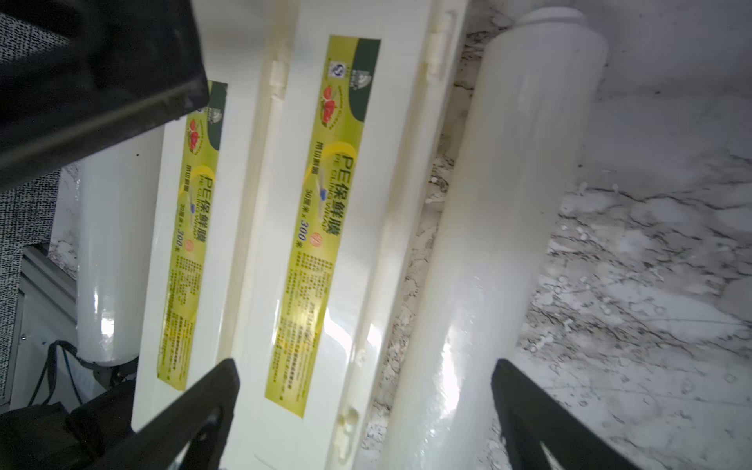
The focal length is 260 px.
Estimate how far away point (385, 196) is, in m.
0.141
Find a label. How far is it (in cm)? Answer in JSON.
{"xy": [351, 54], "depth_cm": 14.1}
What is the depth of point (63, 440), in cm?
25.4
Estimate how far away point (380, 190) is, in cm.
14.2
